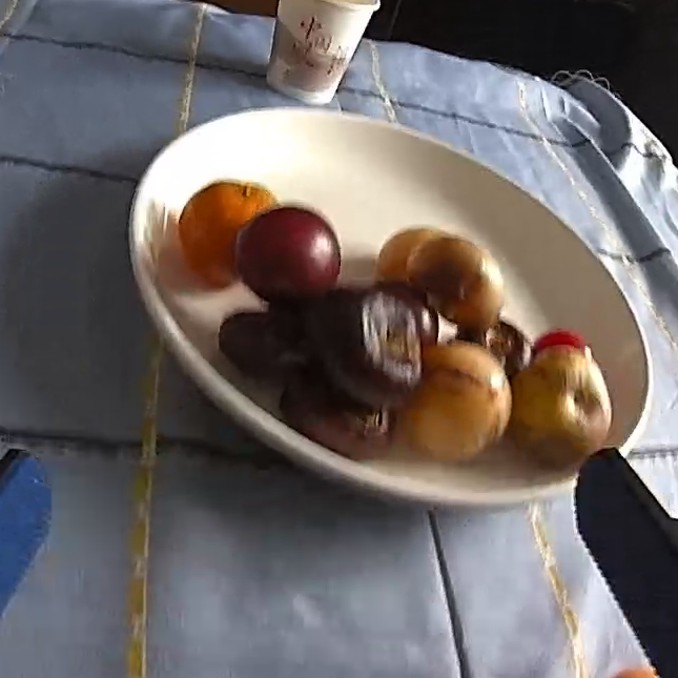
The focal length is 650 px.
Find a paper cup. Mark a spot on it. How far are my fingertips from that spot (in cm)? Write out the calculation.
Where the fingertips would meet: at (310, 446), depth ≈ 13.1 cm
Paper cup: at (323, 8), depth ≈ 40.8 cm
Forward = object depth − fingertip depth = 40.8 − 13.1 = 27.7 cm
Right of the fingertips ≈ 0.8 cm
Down from the fingertips ≈ -21.6 cm
Distance = √(forward² + right² + down²) = √(27.7² + 0.8² + (-21.6)²) = 35.1 cm
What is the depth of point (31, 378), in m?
0.225
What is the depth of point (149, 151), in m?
0.358
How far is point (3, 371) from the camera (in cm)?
22.3
